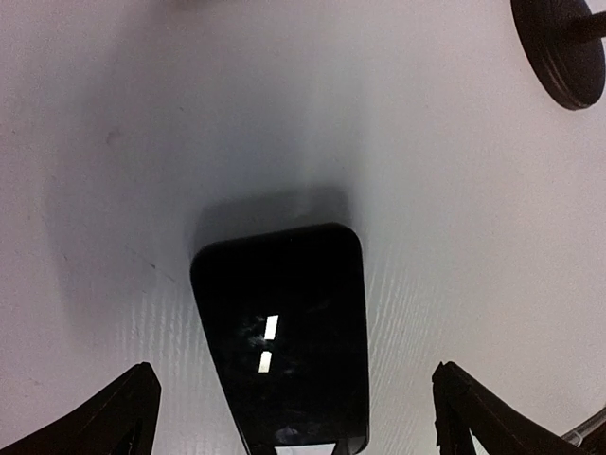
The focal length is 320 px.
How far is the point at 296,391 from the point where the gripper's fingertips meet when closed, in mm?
55

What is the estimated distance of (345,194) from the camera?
13.8 centimetres

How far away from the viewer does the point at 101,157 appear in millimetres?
115

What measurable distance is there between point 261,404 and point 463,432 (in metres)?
0.095

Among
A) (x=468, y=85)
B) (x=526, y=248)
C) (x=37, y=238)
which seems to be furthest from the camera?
(x=526, y=248)

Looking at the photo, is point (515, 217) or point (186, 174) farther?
point (515, 217)

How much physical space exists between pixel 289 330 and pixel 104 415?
83 millimetres

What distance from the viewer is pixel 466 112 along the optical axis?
0.474ft

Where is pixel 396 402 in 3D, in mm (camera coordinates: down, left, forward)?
(108, -62, 166)

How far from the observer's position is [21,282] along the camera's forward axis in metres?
0.114

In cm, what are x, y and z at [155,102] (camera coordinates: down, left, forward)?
(-4.8, 5.6, 11.6)

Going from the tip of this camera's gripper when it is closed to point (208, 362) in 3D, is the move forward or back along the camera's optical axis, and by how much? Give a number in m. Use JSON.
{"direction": "forward", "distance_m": 0.046}

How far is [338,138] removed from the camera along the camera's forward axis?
13.4cm

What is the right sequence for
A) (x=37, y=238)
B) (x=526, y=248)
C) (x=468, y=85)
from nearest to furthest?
(x=37, y=238) < (x=468, y=85) < (x=526, y=248)

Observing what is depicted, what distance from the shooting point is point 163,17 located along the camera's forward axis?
11.0cm

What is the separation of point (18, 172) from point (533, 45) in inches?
11.32

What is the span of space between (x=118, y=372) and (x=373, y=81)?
0.183 m

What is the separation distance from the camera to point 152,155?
0.120 meters

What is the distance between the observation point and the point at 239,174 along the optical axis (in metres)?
0.128

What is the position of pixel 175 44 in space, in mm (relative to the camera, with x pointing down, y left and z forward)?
(-74, 49, 113)

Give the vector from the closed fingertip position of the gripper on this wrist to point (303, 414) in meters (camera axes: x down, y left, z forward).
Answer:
(0.045, -0.005, 0.050)

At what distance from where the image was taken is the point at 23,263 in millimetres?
113

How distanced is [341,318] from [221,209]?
6.9cm

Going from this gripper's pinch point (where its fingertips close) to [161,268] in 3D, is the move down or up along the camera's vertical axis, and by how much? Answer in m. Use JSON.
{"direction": "up", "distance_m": 0.033}

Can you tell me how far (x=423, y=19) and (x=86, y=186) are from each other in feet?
0.580
